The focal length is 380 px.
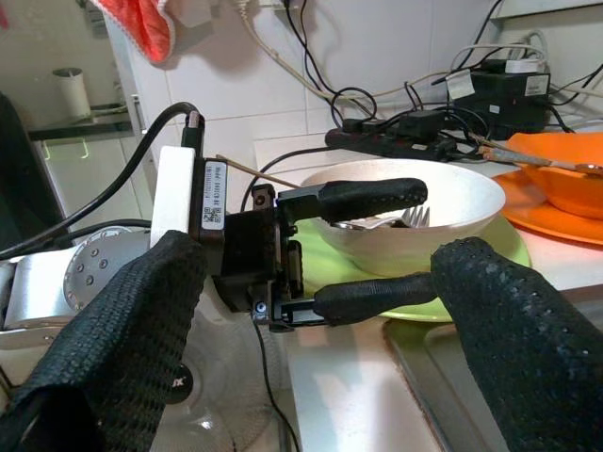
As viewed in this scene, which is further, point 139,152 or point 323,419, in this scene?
point 139,152

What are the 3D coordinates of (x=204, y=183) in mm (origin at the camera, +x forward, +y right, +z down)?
(155, -39, -16)

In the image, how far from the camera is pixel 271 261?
0.609 feet

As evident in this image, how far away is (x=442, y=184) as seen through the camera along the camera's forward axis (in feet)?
1.115

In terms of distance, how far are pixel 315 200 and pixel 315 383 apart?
0.339 ft

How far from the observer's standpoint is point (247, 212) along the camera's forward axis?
7.99 inches

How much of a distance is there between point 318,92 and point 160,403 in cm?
78.4

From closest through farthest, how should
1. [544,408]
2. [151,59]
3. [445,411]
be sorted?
[544,408], [445,411], [151,59]

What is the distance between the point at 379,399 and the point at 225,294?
0.323ft

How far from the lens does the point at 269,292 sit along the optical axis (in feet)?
0.631

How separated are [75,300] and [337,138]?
566 millimetres

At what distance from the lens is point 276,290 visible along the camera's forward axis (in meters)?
0.202

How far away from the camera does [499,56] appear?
0.725 metres

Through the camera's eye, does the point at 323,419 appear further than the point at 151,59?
No

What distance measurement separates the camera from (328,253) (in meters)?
0.324

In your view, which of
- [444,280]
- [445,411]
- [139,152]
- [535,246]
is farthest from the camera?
[535,246]

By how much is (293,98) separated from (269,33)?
132 millimetres

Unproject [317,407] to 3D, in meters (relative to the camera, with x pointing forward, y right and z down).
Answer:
(0.199, 0.009, 0.097)

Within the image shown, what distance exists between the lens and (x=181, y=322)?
0.273 feet

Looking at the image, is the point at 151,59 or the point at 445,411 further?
the point at 151,59

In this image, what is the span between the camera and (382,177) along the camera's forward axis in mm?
367

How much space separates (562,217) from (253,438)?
79.9cm

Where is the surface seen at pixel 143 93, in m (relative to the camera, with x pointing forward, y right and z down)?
(0.800, -0.331, -0.274)
